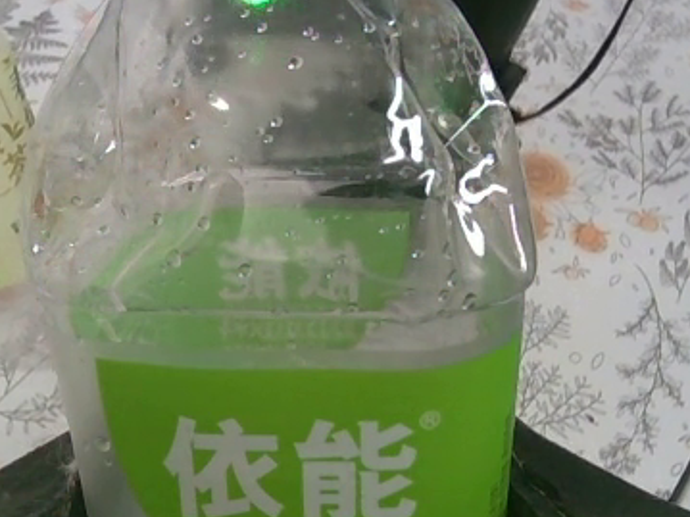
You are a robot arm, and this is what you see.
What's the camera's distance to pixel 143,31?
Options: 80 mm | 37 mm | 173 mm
80 mm
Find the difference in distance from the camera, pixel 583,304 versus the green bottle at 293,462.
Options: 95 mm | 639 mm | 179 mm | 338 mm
338 mm
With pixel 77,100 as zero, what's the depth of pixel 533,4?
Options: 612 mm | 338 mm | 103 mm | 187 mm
187 mm
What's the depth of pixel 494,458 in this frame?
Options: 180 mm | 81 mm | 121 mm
81 mm
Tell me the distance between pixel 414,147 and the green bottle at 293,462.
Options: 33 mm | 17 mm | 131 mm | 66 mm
33 mm
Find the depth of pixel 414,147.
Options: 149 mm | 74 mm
74 mm
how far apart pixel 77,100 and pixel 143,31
10 mm.
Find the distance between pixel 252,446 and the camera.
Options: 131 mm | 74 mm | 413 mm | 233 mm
74 mm
